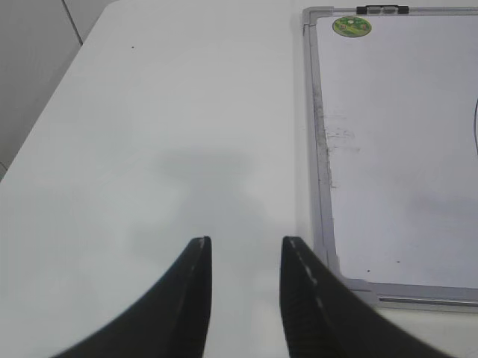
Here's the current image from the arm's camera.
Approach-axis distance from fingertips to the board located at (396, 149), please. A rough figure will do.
27 centimeters
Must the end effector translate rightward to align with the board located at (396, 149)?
yes
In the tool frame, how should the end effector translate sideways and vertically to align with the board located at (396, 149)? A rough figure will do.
right: 16 centimeters and down: 5 centimeters
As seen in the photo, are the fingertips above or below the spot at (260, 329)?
above
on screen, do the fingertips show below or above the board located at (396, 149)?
below
